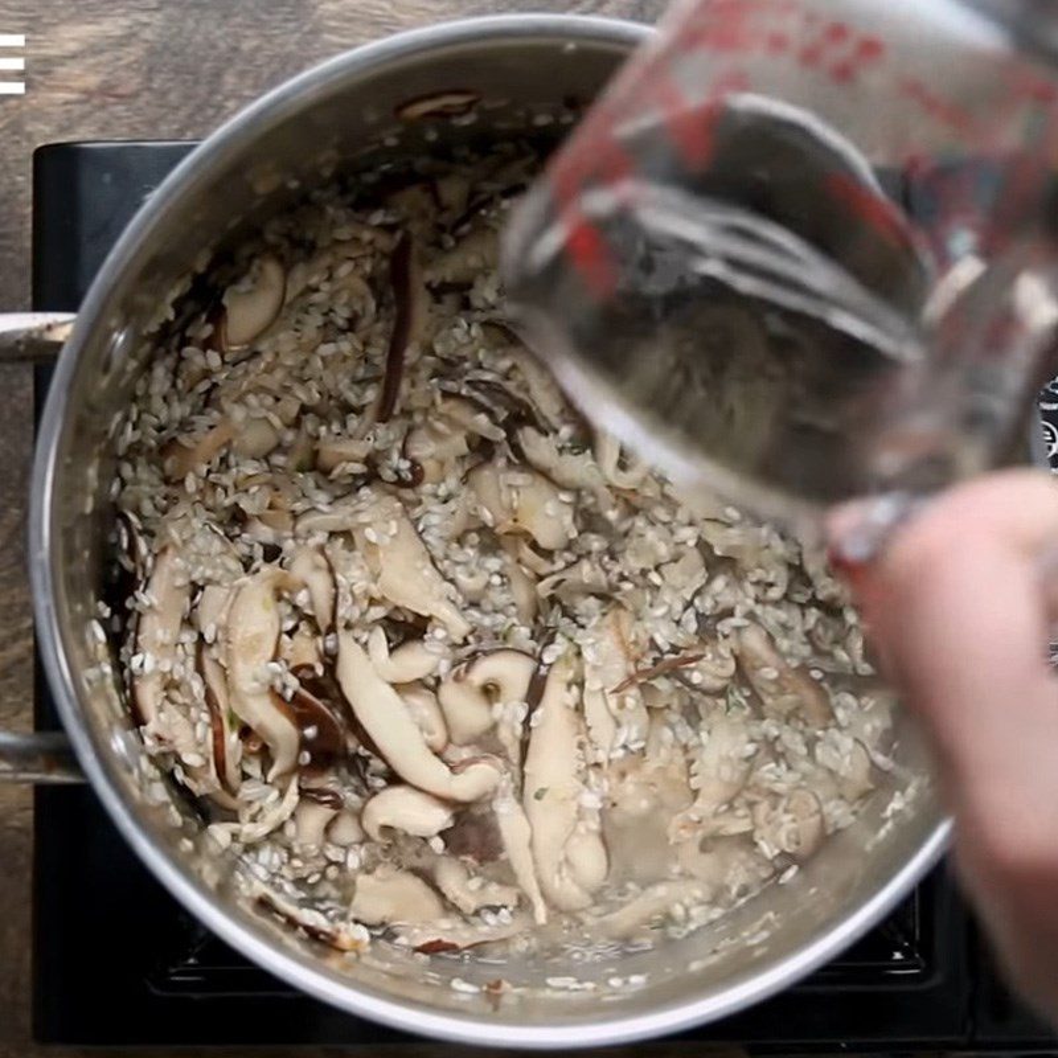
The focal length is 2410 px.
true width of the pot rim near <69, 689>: 0.22 m
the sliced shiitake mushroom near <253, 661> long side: 0.05 m
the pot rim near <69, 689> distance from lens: 0.56 m
